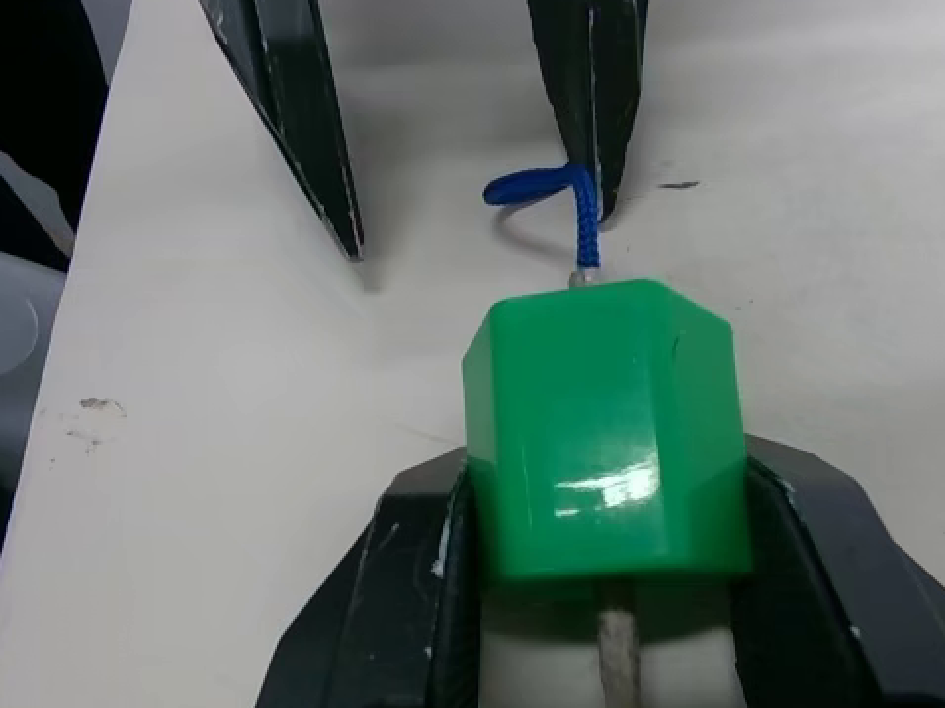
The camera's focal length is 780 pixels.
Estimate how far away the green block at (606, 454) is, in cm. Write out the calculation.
Actual span ~ 3.1 cm
Endpoints: (597, 285), (613, 575)
Span in pixels = sqrt((613 - 597)**2 + (575 - 285)**2) = 290 px
Distance from the camera = focal length * actual span / span in pixels = 780 * 3.1 / 290 = 8.3 cm
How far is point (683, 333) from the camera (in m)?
0.085
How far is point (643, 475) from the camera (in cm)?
7.7
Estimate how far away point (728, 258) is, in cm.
11.4
